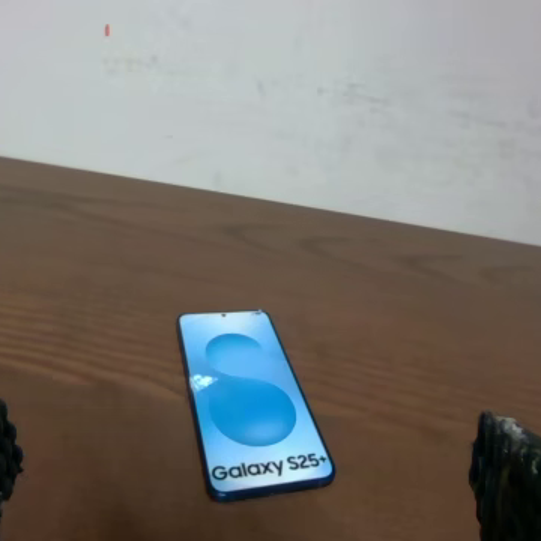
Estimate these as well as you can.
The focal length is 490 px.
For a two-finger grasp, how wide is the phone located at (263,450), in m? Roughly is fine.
approx. 0.07 metres
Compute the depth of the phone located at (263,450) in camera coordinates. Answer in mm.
approx. 286 millimetres
